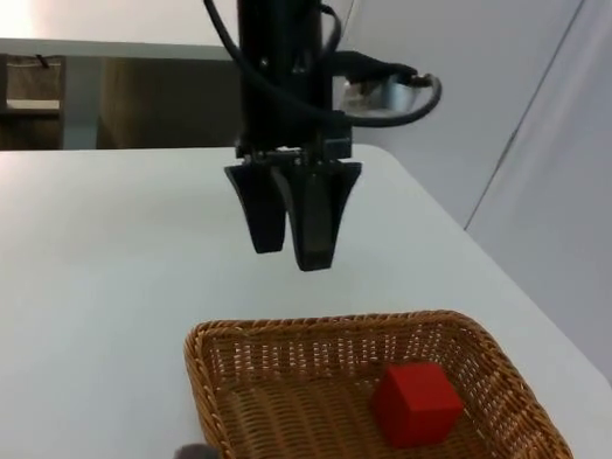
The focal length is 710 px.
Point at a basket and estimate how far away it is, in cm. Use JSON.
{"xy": [283, 388], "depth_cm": 63.3}
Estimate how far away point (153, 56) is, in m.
1.141
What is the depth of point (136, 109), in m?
1.672
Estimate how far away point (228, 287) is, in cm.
74.1
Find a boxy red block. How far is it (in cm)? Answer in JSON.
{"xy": [416, 403], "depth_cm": 57.9}
